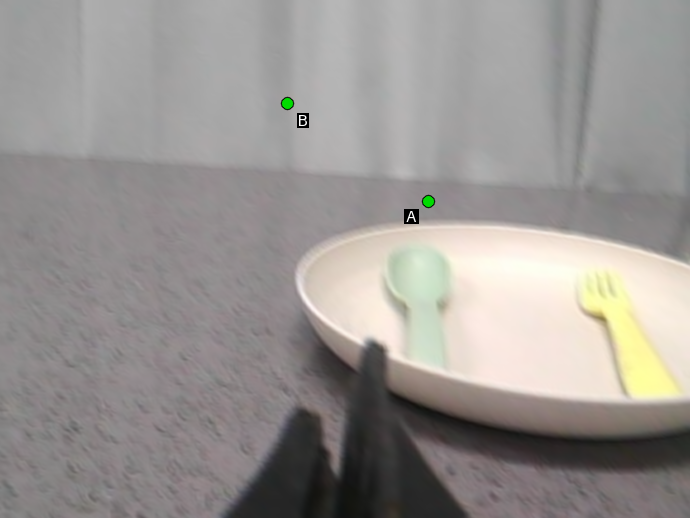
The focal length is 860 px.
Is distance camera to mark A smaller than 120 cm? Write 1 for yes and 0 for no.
1
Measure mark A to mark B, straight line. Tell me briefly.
Approximately 15.8 cm.
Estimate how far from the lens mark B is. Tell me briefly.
Roughly 75.6 cm.
